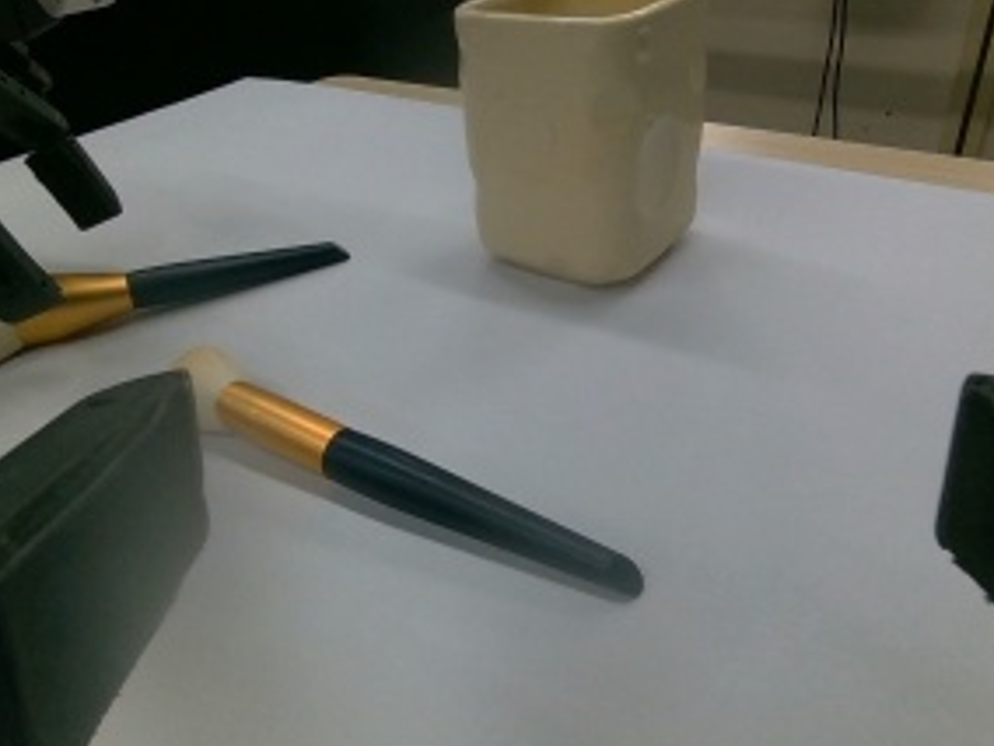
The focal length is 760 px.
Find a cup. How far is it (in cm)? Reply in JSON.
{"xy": [579, 40], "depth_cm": 26.0}
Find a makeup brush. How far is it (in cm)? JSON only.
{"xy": [246, 408], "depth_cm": 24.4}
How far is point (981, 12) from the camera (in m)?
1.21
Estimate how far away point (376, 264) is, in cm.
35.7
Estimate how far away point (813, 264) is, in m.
0.32
